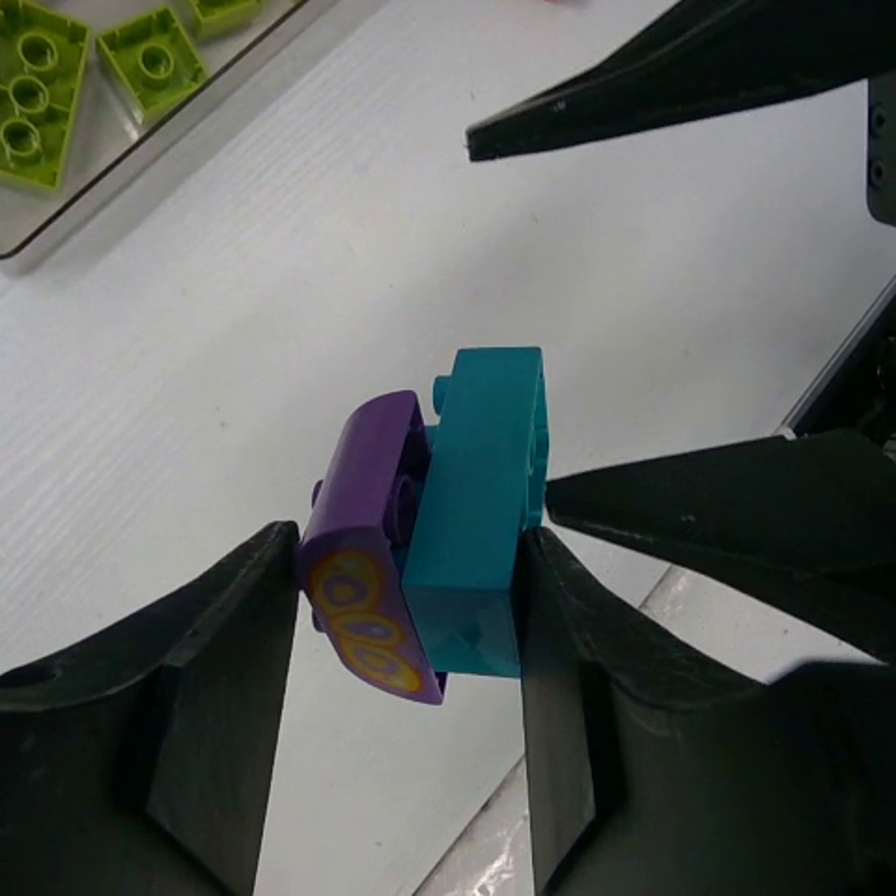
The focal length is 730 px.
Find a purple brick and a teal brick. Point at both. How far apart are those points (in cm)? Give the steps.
Purple brick: pixel (368, 560), depth ≈ 12.0 cm
Teal brick: pixel (482, 506), depth ≈ 13.2 cm
Difference in the image plane ≈ 2.1 cm
Depth difference = 13.2 - 12.0 = 1.2 cm
Total distance = √(difference in the image plane² + depth difference²) = √(2.1² + 1.2²) = 2.4 cm
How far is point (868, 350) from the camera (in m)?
0.494
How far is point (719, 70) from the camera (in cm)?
10.3
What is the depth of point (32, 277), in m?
0.294
